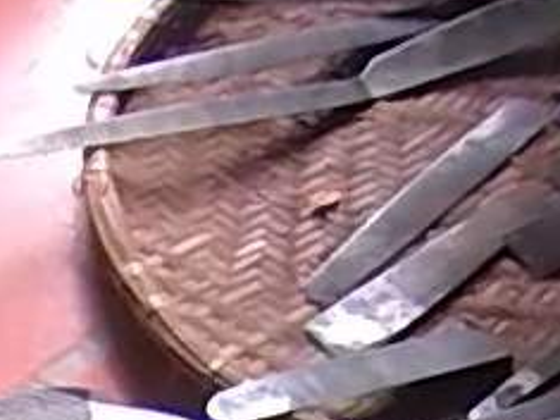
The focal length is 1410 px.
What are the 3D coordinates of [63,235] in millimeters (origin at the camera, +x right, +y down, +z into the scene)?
(-86, 10, 564)

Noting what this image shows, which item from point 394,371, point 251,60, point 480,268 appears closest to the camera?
point 394,371

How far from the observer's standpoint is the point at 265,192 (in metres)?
0.589

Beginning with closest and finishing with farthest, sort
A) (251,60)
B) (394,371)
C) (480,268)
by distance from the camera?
(394,371) < (480,268) < (251,60)

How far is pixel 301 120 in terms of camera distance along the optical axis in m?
0.613

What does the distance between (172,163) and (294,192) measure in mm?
52

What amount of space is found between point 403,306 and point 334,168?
0.260 feet

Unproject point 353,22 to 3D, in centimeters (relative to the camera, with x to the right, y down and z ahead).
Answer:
(3.4, -8.7, 65.3)

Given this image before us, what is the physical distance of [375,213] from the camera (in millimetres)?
582

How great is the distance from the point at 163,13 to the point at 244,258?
13.1 cm

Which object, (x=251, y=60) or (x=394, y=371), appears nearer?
(x=394, y=371)

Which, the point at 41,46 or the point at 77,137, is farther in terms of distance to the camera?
the point at 41,46

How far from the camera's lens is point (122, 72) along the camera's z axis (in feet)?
1.956

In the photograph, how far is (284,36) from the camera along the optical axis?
64.1 centimetres

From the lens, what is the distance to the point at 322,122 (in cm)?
61.5

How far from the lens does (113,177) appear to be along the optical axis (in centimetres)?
56.6

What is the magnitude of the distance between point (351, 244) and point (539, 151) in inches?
4.04

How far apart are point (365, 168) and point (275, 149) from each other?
40mm

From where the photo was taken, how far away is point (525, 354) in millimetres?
533

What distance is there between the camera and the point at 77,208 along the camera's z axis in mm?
561

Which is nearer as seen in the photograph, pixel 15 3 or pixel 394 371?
pixel 394 371

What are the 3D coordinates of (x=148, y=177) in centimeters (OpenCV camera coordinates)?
(-5.4, -1.3, 57.9)

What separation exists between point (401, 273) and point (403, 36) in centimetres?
14.0
